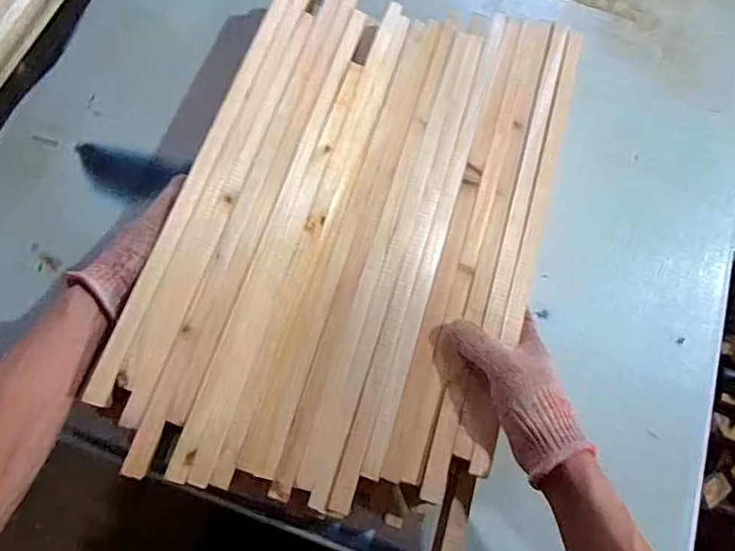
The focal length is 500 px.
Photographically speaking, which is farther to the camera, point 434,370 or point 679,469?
point 679,469

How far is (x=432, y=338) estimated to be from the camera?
44.5 centimetres

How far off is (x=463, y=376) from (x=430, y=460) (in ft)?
0.239

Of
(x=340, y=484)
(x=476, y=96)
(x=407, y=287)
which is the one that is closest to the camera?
(x=340, y=484)

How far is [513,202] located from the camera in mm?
482

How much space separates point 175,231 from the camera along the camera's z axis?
0.439 m

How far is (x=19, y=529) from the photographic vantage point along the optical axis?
112.8 cm

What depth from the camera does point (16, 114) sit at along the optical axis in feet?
1.828

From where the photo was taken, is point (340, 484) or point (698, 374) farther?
point (698, 374)

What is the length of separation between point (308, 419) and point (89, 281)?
8.56 inches

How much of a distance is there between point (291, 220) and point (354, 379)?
6.17 inches

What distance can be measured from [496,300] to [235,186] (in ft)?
0.862

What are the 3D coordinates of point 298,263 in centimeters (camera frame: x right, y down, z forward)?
(-6.3, -1.1, 45.7)

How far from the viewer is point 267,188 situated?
1.537 feet

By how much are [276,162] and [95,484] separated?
1.109 m

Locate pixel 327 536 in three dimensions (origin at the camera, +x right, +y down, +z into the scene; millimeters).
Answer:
(-37, 241, 472)

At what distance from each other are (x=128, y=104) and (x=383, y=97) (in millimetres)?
314

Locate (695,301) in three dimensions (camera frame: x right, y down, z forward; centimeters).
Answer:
(36.2, 2.8, 56.0)

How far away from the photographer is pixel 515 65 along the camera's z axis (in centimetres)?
53.0

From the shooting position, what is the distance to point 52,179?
541 millimetres

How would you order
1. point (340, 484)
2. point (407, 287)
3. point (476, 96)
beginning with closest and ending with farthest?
point (340, 484) < point (407, 287) < point (476, 96)

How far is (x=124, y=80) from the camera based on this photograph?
59.2 cm

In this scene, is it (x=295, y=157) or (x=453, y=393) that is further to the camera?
(x=295, y=157)
